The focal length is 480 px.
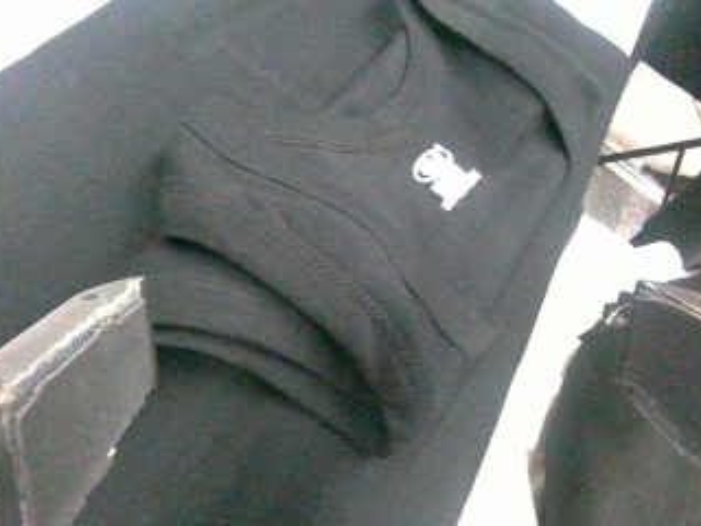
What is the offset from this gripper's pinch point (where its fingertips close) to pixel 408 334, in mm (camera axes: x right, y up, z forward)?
(9, -15, 31)

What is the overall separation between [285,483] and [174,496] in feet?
0.10

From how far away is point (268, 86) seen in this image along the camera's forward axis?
19.7cm

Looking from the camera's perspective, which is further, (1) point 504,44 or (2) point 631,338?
(1) point 504,44

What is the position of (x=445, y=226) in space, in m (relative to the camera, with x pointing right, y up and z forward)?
(0.037, 0.014, 0.184)

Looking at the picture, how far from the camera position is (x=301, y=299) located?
135 millimetres

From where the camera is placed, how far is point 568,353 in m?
0.28

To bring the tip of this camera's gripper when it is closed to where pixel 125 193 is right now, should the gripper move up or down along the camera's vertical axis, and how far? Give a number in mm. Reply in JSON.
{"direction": "up", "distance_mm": 30}

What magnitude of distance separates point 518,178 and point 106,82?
0.559ft

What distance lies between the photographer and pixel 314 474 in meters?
0.14

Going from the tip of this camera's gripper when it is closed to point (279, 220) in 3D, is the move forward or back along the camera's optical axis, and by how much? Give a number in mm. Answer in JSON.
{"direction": "forward", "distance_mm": 26}

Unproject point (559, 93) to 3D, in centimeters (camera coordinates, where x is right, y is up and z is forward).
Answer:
(9.5, 7.7, 21.5)

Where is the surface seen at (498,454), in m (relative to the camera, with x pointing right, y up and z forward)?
(0.076, -0.099, 0.246)

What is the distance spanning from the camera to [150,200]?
162mm

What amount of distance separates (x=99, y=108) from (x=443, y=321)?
0.14m

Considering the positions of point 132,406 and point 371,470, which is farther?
point 371,470

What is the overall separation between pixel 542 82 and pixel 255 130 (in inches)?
5.33

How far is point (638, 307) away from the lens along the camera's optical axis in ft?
0.28

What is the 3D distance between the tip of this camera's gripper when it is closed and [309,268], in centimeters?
3.2

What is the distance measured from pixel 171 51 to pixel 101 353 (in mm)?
156

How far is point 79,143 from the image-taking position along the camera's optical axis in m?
0.16

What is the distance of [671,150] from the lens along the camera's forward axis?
1.20 meters

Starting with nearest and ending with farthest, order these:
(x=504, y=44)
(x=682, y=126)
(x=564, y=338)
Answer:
(x=504, y=44) < (x=564, y=338) < (x=682, y=126)

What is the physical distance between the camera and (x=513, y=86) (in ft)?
0.70

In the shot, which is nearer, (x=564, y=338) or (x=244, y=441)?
(x=244, y=441)

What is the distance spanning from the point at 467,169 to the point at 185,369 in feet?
0.44

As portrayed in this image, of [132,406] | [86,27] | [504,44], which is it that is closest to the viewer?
[132,406]
